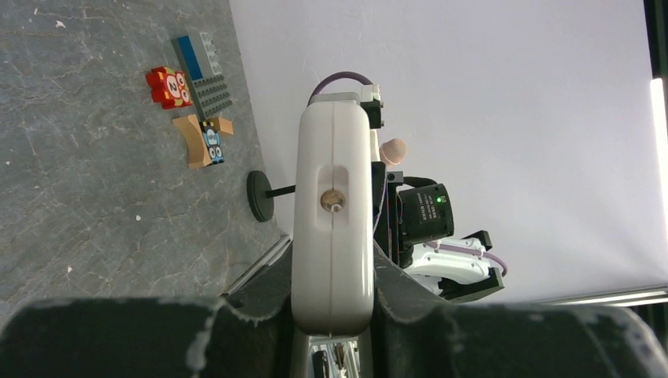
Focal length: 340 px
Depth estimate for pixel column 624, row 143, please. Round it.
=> 80 centimetres, roughly.
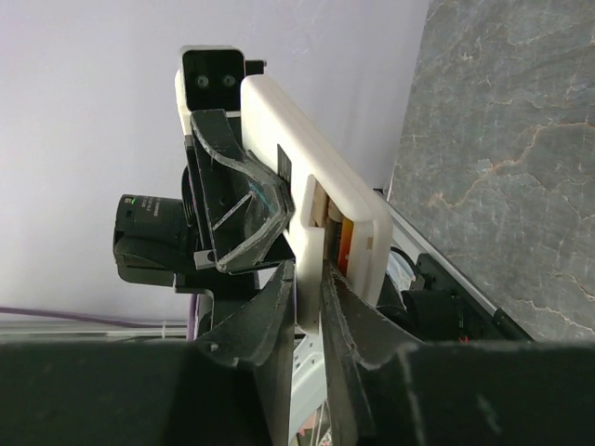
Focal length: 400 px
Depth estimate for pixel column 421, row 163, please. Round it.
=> 55 centimetres, roughly.
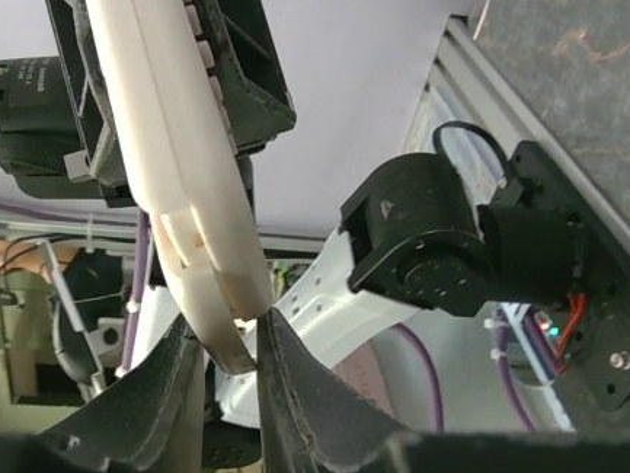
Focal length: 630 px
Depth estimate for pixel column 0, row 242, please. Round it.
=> 71 centimetres, roughly.
